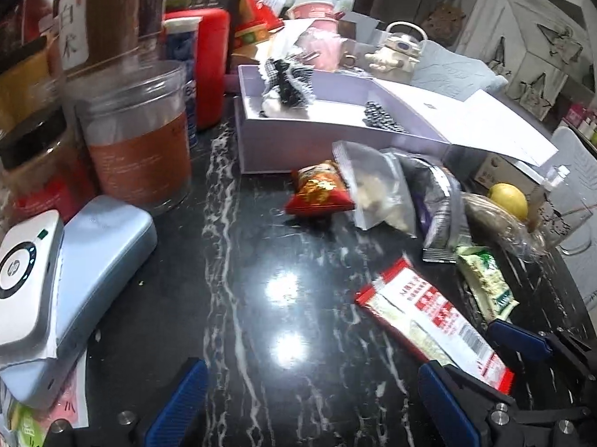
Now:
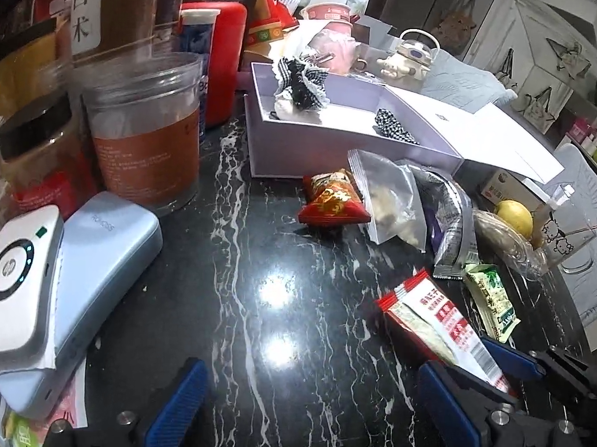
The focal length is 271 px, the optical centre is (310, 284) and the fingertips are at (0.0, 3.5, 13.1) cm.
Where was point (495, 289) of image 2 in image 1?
[489, 271]
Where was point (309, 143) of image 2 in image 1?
[295, 138]
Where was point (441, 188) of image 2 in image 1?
[428, 173]
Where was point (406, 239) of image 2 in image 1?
[395, 224]
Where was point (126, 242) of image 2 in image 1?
[121, 240]
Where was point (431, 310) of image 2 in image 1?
[410, 300]
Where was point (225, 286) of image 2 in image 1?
[216, 277]
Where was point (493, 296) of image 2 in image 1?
[488, 278]
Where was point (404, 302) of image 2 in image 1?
[382, 294]
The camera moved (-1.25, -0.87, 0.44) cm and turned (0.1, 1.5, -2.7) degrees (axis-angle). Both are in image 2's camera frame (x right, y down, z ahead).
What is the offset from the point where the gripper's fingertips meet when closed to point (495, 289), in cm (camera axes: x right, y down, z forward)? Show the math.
In image 1: (489, 271)
Lens distortion: too large to triangulate
Estimated depth ≈ 21.2 cm
Right of the camera ≈ 17.5 cm
Down from the camera ≈ 0.5 cm
From the fingertips = (right, down, depth) - fingertips = (17.5, 0.5, 21.2) - (0.0, 3.5, 13.1) = (17.5, -3.0, 8.1) cm
Would the fingertips close on that exact spot? no
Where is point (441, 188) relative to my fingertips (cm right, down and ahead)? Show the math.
In image 1: (428, 173)
Lens distortion: too large to triangulate
Estimated depth ≈ 21.4 cm
Right of the camera ≈ 11.9 cm
Down from the camera ≈ -8.7 cm
From the fingertips = (right, down, depth) - fingertips = (11.9, -8.7, 21.4) - (0.0, 3.5, 13.1) = (11.9, -12.2, 8.3) cm
Would the fingertips close on that exact spot? no
